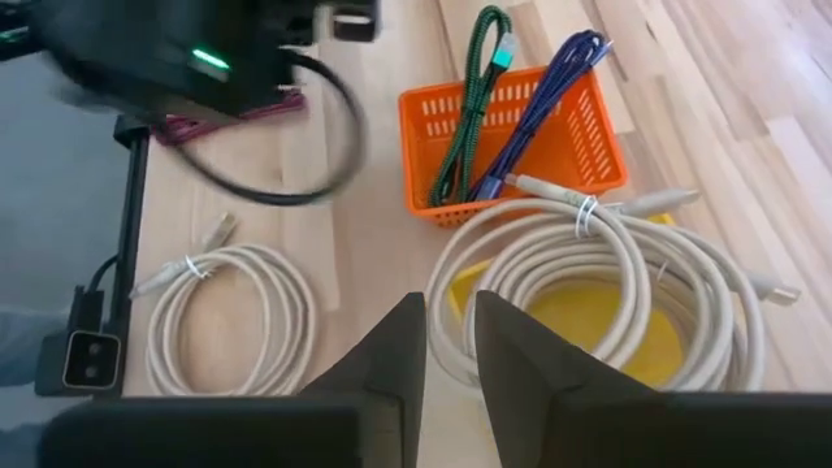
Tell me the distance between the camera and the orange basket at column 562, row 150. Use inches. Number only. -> 14.2
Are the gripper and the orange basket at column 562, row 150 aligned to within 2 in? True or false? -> False
